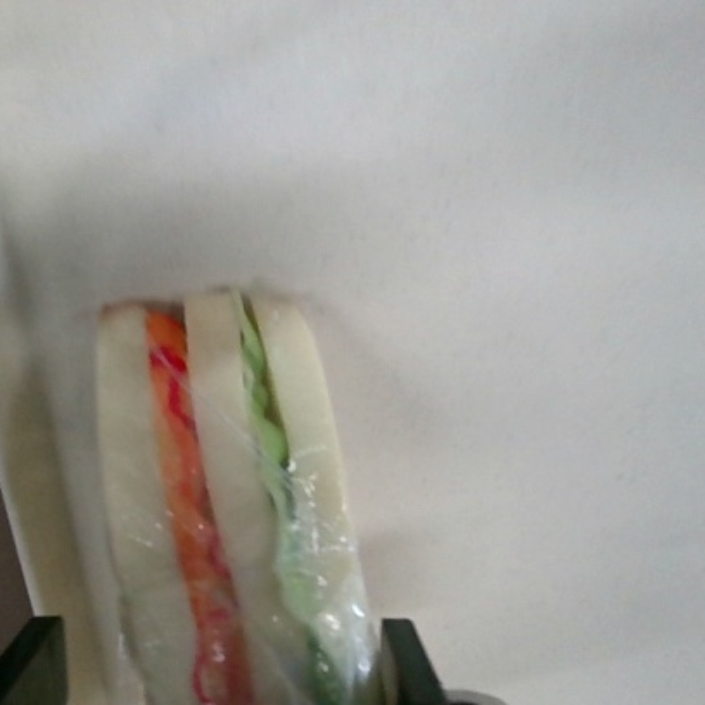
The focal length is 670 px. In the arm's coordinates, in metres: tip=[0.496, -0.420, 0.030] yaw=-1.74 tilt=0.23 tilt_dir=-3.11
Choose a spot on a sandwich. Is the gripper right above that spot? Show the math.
Sandwich: pixel (246, 626)
Going straight down, the gripper lands at: (226, 638)
Gap right in the picture ≈ 0.005 m
Gap up in the picture ≈ 0.029 m
Picture right, in the arm's axes = (cos(yaw), sin(yaw)) = (cos(-1.74), sin(-1.74)) = (-0.168, -0.986)
Picture up, in the arm's axes = (-sin(yaw), cos(yaw)) = (0.986, -0.168)
Move = gap right × picture right + gap up × picture up = 0.005 × (-0.168, -0.986) + 0.029 × (0.986, -0.168) = (0.028, -0.010) m
Target = tip + move = (0.496, -0.420) + (0.028, -0.010) = (0.524, -0.430) m
Length of the move = √(0.028² + (-0.010)²) = 0.030 m
Lined up (within 0.02 m)? 0.030 ≥ 0.02, so no
